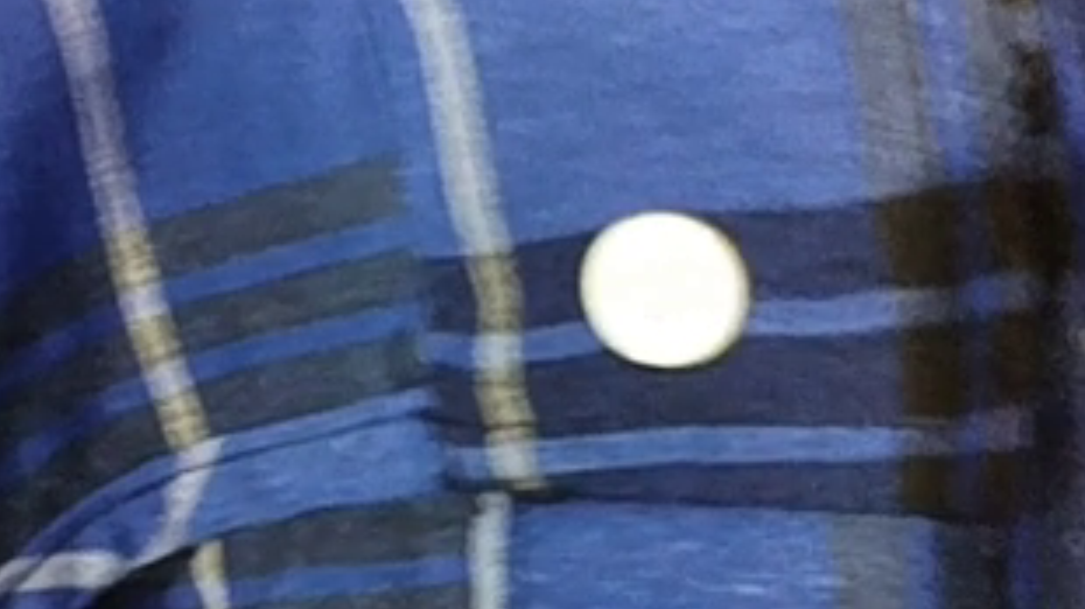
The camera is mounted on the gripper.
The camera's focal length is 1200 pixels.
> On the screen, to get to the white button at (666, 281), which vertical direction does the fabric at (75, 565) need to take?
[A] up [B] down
A
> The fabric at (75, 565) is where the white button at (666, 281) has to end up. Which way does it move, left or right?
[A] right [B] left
B
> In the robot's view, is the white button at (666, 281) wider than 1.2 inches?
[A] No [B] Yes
A
